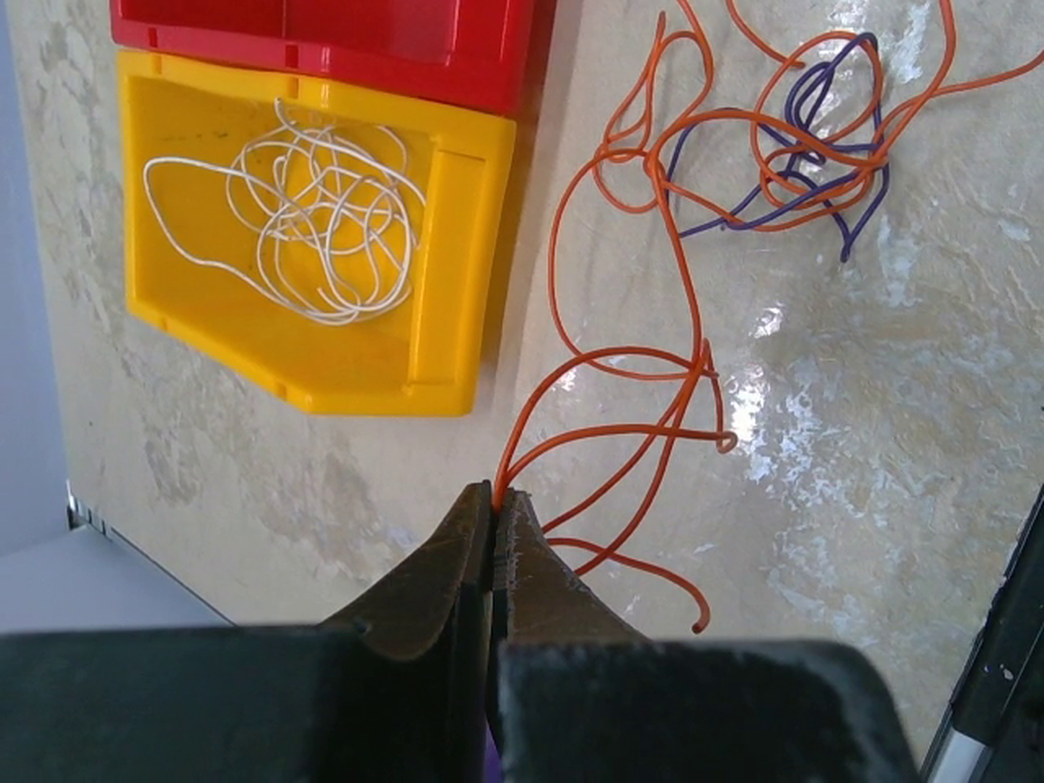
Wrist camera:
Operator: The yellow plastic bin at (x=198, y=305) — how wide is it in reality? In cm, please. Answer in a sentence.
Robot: The yellow plastic bin at (x=198, y=305) is approximately 11.8 cm in width.
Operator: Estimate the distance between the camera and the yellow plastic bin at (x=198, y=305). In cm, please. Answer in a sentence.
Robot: The yellow plastic bin at (x=198, y=305) appears at a camera distance of 30.6 cm.
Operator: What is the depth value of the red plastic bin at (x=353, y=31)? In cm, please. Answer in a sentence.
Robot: Relative to the camera, the red plastic bin at (x=353, y=31) sits at a depth of 29.5 cm.
